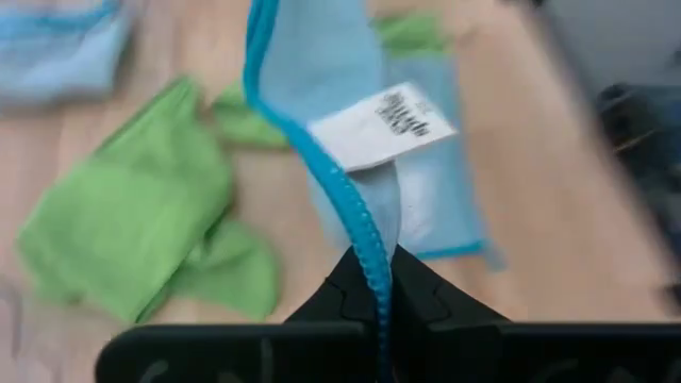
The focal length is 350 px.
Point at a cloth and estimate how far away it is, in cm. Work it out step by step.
Location: (129, 240)
Edges: (35, 283), (232, 193)
Size in pixels = √((232 - 35)² + (283 - 193)²) = 217 px
Physical size ≈ 18.4 cm
Depth = focal length · physical size / size in pixels = 350 · 18.4 / 217 = 29.7 cm
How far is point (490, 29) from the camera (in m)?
0.41
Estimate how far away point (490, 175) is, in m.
0.34
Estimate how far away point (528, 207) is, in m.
0.33
